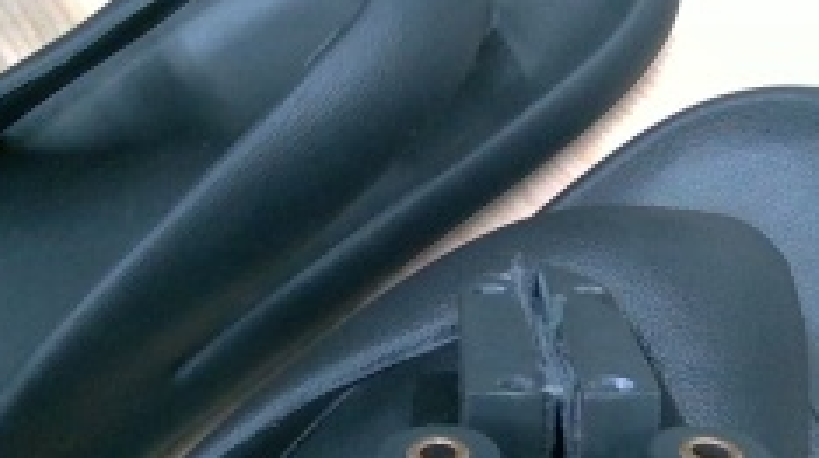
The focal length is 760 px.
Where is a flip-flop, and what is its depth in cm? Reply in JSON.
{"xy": [50, 232], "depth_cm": 18.0}
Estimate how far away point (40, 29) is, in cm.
25.2
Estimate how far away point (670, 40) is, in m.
0.198
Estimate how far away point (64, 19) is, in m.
0.252
